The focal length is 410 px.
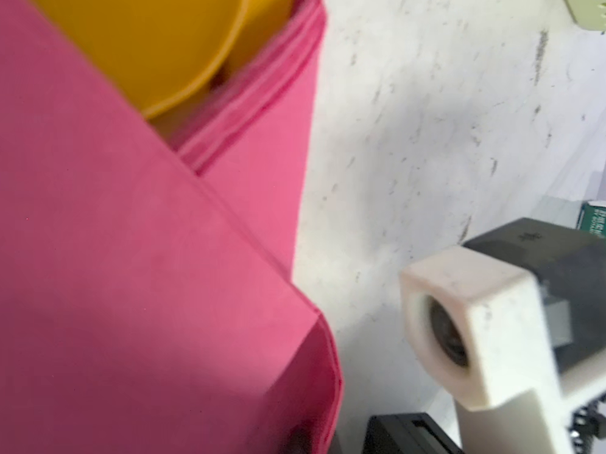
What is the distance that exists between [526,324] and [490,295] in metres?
0.011

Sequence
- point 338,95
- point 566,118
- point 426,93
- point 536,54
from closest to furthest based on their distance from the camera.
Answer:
point 338,95 < point 426,93 < point 536,54 < point 566,118

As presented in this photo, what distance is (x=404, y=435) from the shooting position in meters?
0.155

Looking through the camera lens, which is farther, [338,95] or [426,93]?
[426,93]

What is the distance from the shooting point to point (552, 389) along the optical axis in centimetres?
9.3

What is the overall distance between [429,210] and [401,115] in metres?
0.046

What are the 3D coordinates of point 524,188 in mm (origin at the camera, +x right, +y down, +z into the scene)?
(142, -23, 258)

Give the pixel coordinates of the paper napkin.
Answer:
(59,303)

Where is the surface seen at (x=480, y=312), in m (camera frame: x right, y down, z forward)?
(0.038, 0.017, 0.087)

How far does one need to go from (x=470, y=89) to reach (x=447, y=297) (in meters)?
0.107

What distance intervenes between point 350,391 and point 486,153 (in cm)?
12.4

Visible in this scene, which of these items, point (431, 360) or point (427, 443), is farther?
point (427, 443)

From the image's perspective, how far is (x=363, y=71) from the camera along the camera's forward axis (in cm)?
11.5

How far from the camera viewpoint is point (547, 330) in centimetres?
9.2

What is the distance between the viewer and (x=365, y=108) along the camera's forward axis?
120mm

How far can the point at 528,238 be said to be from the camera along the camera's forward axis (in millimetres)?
106

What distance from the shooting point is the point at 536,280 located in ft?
0.293

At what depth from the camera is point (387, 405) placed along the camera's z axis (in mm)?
183
